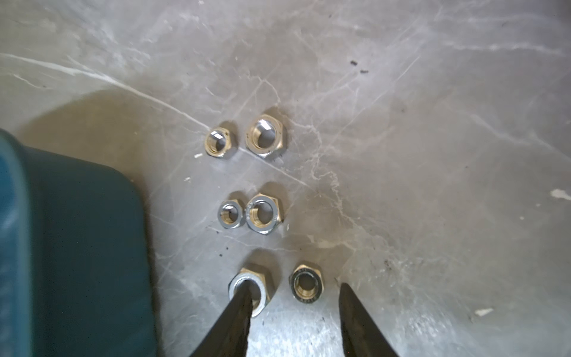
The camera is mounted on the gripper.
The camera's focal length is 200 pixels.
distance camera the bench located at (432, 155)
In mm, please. 115 mm.
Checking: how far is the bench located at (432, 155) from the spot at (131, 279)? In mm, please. 191 mm.
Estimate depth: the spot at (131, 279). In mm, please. 120 mm.
